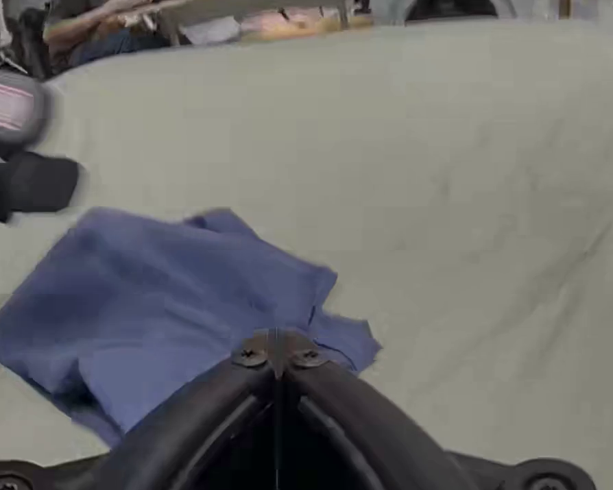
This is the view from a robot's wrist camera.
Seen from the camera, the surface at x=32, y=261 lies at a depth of 33cm.
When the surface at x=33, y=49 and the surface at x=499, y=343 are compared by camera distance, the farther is the surface at x=33, y=49.
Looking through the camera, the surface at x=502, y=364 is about 20cm away.
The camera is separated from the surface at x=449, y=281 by 25cm.
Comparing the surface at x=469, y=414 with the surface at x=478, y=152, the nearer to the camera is the surface at x=469, y=414.
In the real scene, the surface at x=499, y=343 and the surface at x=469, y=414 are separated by 5cm, point to point.
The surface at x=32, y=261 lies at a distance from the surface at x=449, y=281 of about 37cm.
